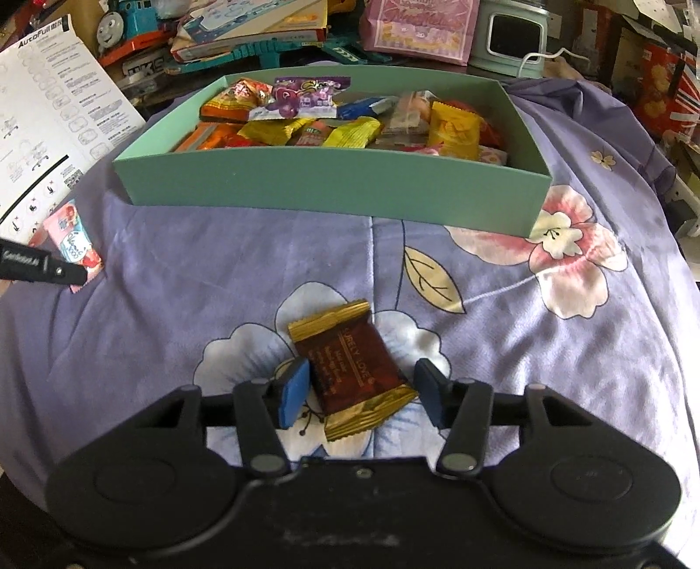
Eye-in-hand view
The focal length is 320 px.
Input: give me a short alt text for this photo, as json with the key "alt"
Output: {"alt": "a gripper over a wrapped snack on a purple floral cloth, with an open box of colourful packets behind it"}
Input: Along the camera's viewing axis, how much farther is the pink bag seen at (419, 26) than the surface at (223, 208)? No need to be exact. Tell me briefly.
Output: The pink bag seen at (419, 26) sits 20cm further back.
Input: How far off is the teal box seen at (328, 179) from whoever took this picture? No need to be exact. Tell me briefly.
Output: Around 22cm.
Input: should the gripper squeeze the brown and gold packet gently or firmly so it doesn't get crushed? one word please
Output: gently
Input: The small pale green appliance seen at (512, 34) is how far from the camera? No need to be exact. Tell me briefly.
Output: About 44cm from the camera.
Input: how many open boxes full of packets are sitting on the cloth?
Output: just one
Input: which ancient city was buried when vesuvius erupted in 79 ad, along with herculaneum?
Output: pompeii
